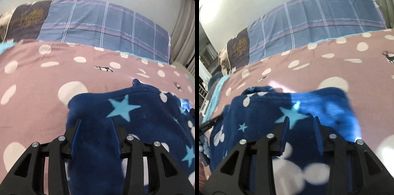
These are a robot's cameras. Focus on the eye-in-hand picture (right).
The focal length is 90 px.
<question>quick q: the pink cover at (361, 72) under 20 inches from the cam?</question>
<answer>yes</answer>
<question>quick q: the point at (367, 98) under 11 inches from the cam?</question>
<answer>yes</answer>
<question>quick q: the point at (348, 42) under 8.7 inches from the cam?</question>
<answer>no</answer>
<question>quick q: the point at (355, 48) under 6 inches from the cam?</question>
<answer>no</answer>
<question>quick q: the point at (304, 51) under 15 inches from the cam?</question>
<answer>no</answer>
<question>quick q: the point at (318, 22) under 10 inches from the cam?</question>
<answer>no</answer>
